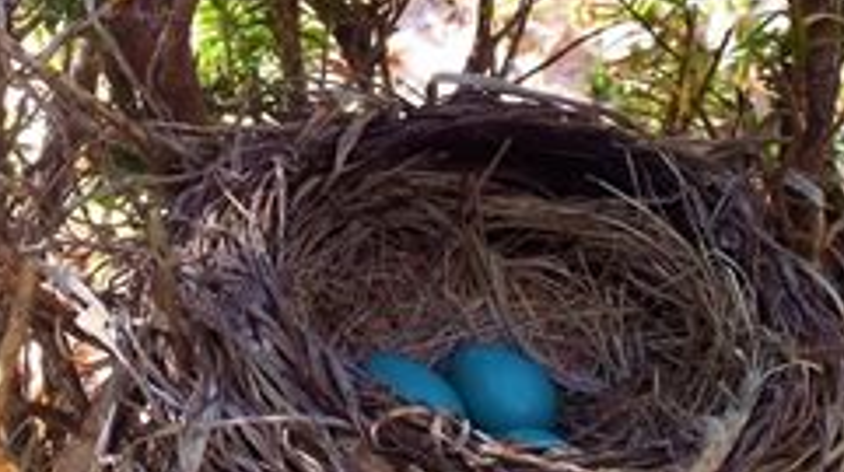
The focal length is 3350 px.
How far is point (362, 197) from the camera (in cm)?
74.6
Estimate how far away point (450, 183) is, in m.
0.757
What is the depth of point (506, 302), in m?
0.790
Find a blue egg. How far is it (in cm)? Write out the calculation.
Location: (502, 386)
Opposite edges: (453, 358), (551, 417)
Span in the image = sqrt((551 - 453)**2 + (417 - 358)**2) = 114 px
True span ~ 2.6 cm
Depth = focal length * true span / span in the image = 3350 * 2.6 / 114 = 76.4 cm
